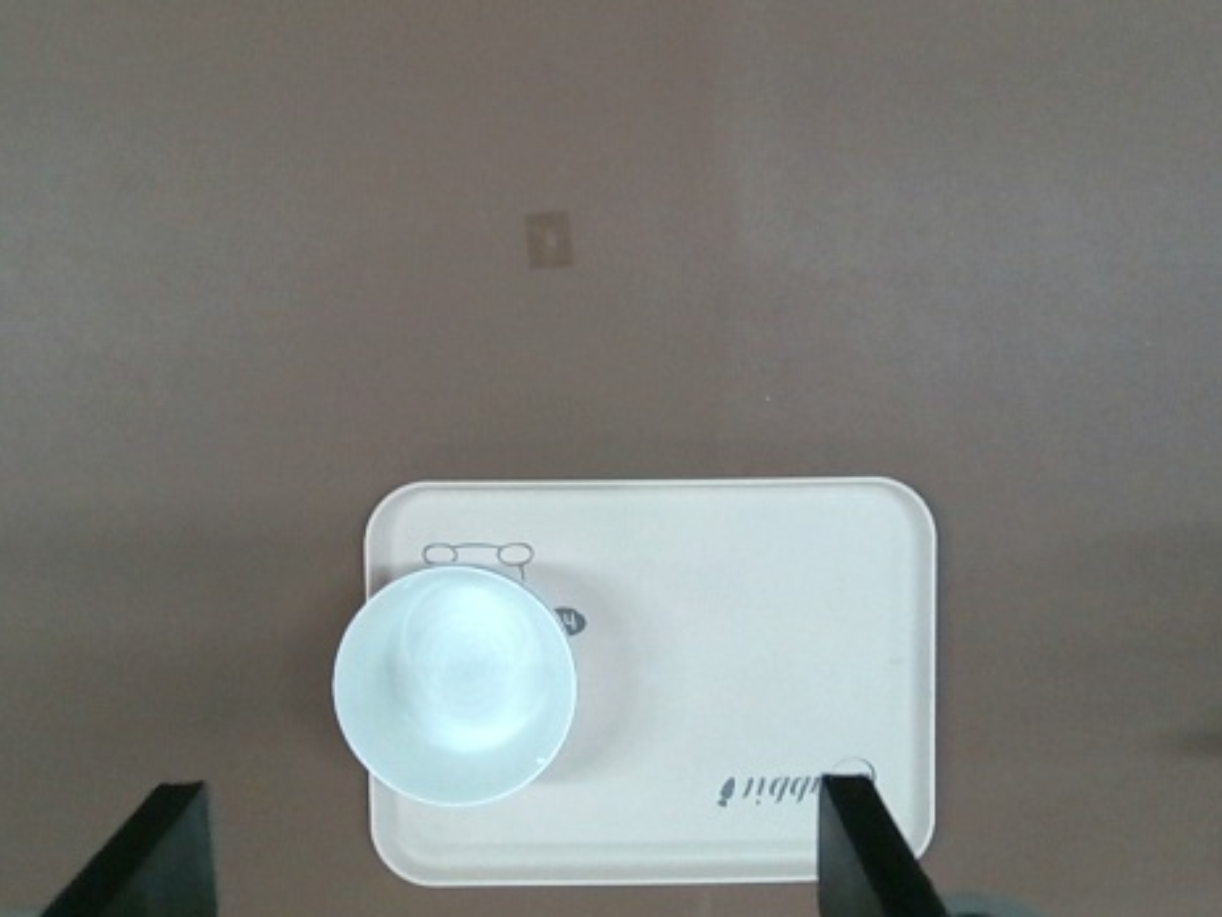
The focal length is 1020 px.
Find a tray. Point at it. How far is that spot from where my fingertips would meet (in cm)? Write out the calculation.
Where the fingertips would meet: pixel (521, 798), depth ~ 16.4 cm
Tray: pixel (749, 617), depth ~ 55.4 cm
Forward = object depth - fingertip depth = 55.4 - 16.4 = 39.0 cm
Right of the fingertips ~ 9.9 cm
Down from the fingertips ~ 4.9 cm
Distance = sqrt(forward**2 + right**2 + down**2) = sqrt(39.0**2 + 9.9**2 + 4.9**2) = 40.5 cm
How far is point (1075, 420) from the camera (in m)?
0.553
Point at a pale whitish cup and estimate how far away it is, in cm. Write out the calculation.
Location: (456, 670)
Edge pixels: (333, 686), (575, 686)
Size in the image = 575 - 333 = 242 px
Real size ~ 11.9 cm
Depth = focal length * real size / size in the image = 1020 * 11.9 / 242 = 50.2 cm
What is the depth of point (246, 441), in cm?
55.3
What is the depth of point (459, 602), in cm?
53.2
